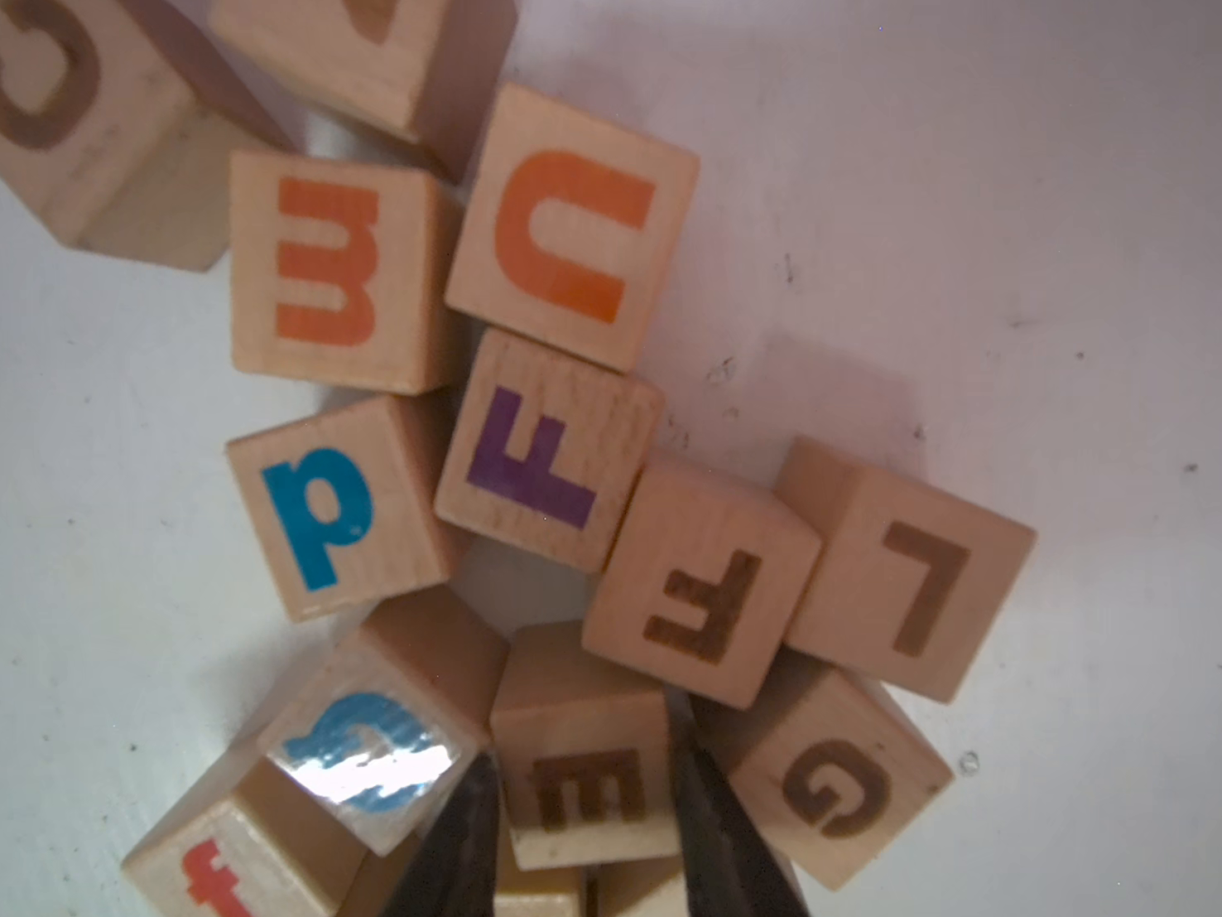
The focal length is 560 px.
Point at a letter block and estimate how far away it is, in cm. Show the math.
Position in the image: (586, 190)
Edges: (472, 196), (669, 261)
Size in pixels = sqrt((669 - 472)^2 + (261 - 196)^2) = 207 px
Real size ≈ 3.0 cm
Distance from the camera = focal length * real size / size in pixels = 560 * 3.0 / 207 = 8.1 cm
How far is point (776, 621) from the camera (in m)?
0.09
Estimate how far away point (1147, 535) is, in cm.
11.7
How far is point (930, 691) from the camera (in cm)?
9.2
